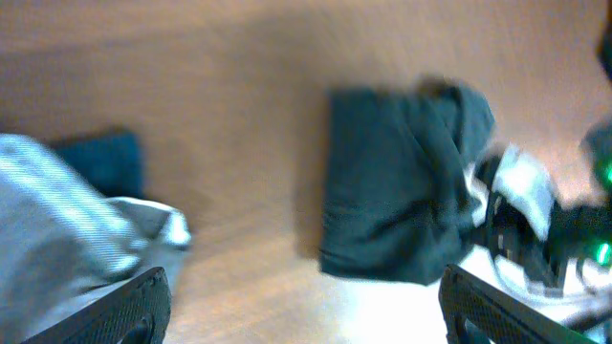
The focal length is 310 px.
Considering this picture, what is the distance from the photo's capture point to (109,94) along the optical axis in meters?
0.347

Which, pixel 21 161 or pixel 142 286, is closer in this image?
pixel 142 286

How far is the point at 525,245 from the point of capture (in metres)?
0.302

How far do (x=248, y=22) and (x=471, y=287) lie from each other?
1.282 ft

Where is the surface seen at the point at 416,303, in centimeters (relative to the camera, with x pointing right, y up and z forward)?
(16.2, -19.4, 45.7)

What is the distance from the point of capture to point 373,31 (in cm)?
42.6

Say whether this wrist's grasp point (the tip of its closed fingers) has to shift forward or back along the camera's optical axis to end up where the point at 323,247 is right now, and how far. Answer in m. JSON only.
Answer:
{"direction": "forward", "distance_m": 0.298}

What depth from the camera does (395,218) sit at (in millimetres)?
402

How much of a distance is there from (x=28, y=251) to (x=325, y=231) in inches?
11.55

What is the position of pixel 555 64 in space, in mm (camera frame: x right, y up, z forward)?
(412, 180, 511)

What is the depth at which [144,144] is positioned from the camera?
0.358 m

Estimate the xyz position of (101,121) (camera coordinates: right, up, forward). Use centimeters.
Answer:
(-23.0, 5.7, 34.6)

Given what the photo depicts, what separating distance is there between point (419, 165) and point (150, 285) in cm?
38.4

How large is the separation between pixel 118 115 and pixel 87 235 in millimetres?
142

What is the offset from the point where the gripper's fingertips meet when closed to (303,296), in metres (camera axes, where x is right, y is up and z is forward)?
(-0.004, -0.131, 0.317)

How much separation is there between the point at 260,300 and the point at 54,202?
24.8cm

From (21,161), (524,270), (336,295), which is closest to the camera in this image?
(21,161)

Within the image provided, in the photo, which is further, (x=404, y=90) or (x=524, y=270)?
(x=404, y=90)

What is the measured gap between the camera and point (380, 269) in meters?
0.395

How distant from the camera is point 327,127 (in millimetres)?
414

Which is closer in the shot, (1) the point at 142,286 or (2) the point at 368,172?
(1) the point at 142,286

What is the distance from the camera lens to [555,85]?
512mm

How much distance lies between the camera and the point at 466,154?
422 millimetres

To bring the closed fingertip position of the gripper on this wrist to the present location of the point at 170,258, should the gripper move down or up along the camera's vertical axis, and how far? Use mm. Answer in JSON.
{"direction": "down", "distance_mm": 54}

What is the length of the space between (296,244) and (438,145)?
227 millimetres

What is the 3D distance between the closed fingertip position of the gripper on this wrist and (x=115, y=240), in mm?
263

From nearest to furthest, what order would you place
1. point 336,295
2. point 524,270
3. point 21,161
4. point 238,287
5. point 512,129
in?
point 21,161
point 524,270
point 238,287
point 336,295
point 512,129
